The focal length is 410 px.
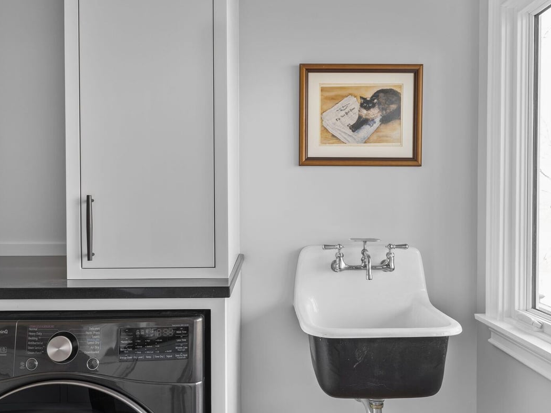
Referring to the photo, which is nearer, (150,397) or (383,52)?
(150,397)

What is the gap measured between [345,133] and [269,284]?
71 centimetres

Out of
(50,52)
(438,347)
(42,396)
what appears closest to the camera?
(42,396)

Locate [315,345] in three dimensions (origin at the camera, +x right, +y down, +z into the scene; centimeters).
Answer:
(13, 46, 137)

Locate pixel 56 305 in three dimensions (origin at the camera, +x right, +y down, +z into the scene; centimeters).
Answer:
(-60, 27, 111)

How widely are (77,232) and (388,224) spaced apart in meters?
1.19

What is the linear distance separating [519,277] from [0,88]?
217 cm

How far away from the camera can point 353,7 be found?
1709 millimetres

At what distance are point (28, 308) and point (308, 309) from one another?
3.17 ft

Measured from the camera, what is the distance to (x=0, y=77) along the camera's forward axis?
1.66m

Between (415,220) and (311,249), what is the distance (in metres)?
0.46

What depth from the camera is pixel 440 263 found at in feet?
5.75

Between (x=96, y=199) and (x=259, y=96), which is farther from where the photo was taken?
(x=259, y=96)

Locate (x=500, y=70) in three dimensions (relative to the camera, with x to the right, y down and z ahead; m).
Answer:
(0.86, -0.52, 1.58)

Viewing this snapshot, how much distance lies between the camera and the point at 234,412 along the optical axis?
1.43m

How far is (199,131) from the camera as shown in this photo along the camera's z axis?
1216 mm

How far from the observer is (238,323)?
161cm

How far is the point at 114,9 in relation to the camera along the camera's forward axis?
3.92ft

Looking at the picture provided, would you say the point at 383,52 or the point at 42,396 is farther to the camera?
the point at 383,52

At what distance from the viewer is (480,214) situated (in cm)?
172

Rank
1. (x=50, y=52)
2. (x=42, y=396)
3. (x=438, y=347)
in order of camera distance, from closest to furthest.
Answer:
(x=42, y=396) < (x=438, y=347) < (x=50, y=52)

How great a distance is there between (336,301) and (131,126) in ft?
3.42

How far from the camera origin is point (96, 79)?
120 cm
